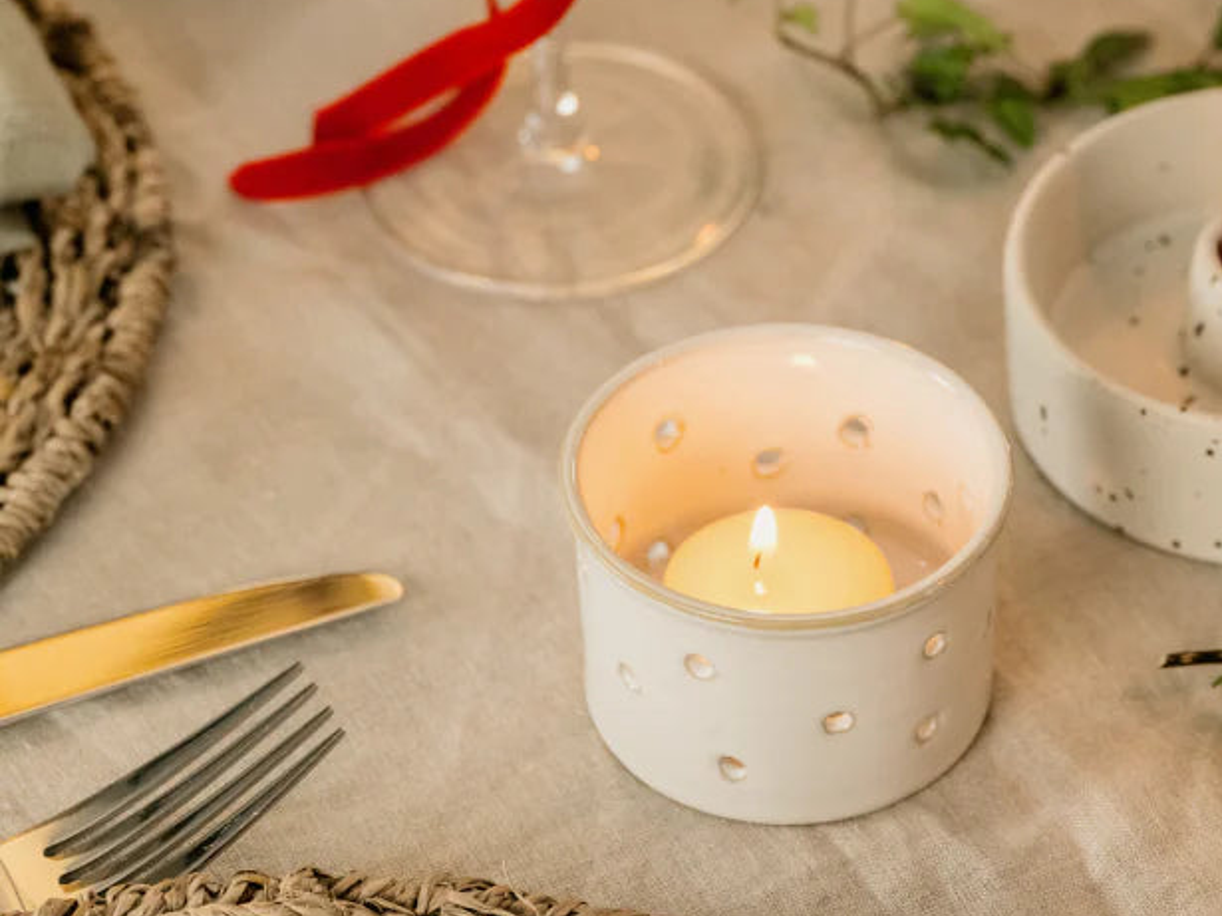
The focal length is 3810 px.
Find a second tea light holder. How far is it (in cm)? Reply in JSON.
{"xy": [785, 668], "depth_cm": 64.7}
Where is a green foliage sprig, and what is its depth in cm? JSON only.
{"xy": [1101, 72], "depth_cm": 82.7}
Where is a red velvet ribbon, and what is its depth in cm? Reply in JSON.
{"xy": [467, 50], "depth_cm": 78.9}
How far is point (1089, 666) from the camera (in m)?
0.708
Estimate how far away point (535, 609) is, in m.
0.717
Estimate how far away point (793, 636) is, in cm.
64.1
